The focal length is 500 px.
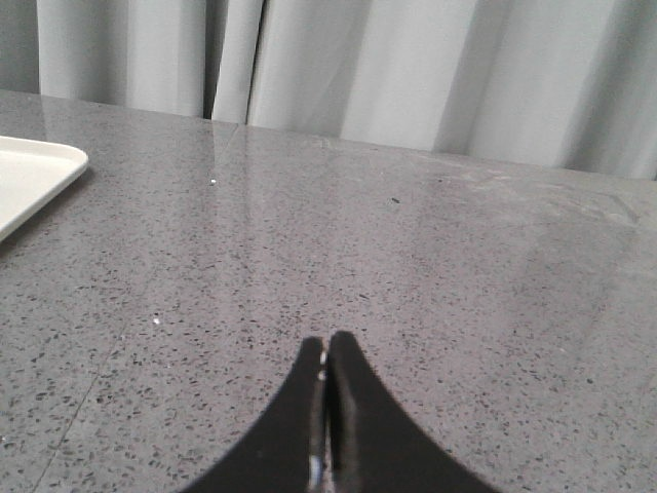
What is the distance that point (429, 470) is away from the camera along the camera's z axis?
6.4 centimetres

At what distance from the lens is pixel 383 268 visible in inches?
13.42

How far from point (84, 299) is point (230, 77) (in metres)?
0.394

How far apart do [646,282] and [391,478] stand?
396mm

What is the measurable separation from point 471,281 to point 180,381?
205 millimetres

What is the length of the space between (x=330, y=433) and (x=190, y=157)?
0.422 metres

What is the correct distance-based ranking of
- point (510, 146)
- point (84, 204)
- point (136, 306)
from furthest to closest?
point (510, 146) → point (84, 204) → point (136, 306)

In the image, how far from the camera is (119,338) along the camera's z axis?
0.786ft

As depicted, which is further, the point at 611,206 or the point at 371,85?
the point at 371,85

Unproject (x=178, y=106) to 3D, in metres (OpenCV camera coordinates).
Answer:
(-0.175, -0.152, 0.603)

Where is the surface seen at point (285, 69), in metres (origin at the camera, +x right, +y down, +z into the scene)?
(-0.046, -0.192, 0.589)

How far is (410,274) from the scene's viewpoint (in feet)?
1.108

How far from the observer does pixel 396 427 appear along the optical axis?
7.5cm

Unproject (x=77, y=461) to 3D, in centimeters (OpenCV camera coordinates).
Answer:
(-8.7, 8.0, 17.9)

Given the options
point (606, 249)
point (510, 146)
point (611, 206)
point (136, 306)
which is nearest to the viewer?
point (136, 306)

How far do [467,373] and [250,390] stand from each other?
0.109 meters

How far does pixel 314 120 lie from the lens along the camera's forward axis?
63.8 cm

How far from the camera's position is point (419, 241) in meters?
0.387

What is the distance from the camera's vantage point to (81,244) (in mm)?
309

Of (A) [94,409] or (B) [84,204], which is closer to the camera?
(A) [94,409]

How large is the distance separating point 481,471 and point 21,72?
25.95 inches

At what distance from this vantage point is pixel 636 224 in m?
0.499

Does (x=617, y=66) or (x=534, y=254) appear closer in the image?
(x=534, y=254)
